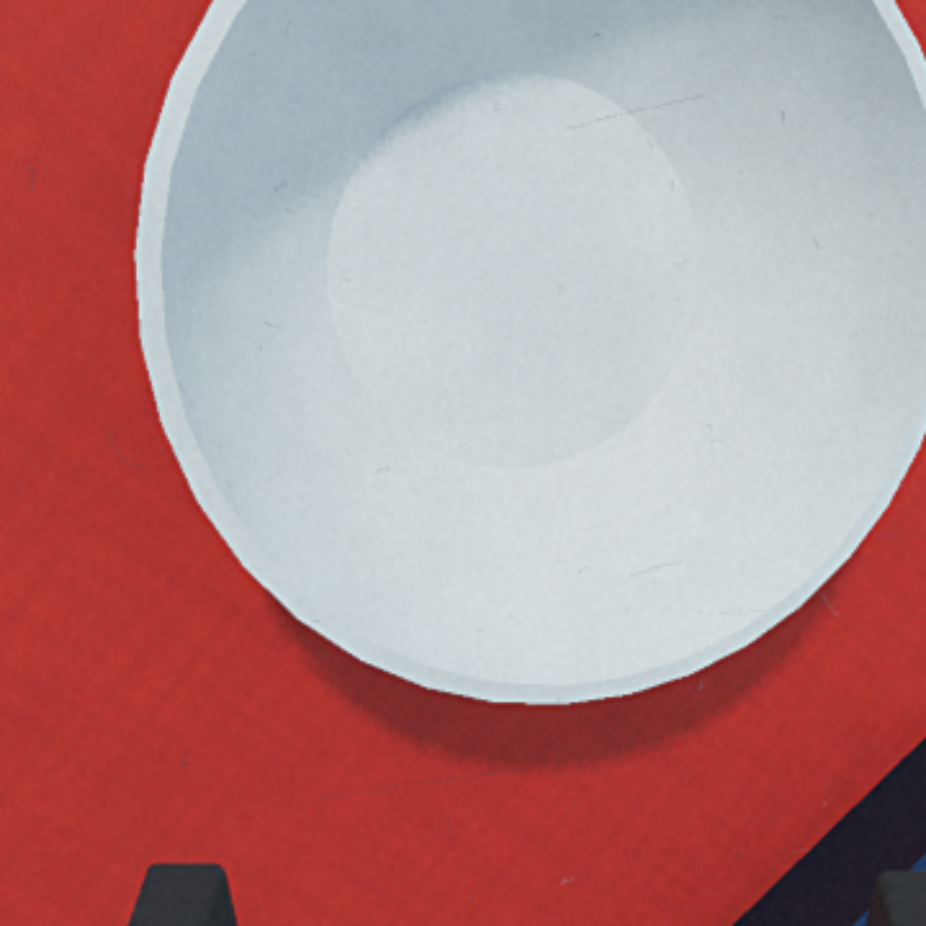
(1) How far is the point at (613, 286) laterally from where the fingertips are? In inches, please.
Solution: Close to 0.4 inches to the right.
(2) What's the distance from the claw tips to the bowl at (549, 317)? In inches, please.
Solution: The gap is 4.3 inches.
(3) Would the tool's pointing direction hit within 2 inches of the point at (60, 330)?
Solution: no
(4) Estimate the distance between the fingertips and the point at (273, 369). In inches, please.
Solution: I estimate 3.7 inches.
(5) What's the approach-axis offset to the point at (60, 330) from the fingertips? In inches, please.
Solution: Roughly 3.4 inches ahead of the tips.
